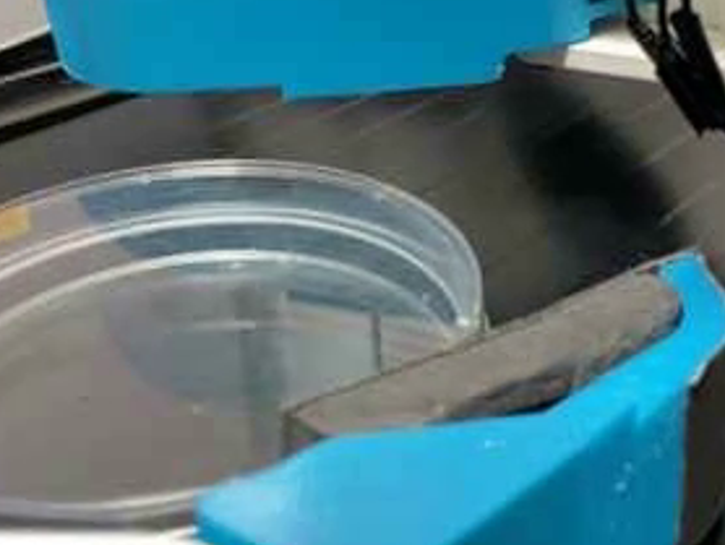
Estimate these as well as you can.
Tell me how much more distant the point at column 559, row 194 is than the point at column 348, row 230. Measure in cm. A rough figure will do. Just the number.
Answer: 4
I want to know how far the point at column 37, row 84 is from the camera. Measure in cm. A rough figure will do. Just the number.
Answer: 33
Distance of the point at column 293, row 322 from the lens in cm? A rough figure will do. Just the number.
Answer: 21
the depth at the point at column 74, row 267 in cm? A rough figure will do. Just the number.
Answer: 22
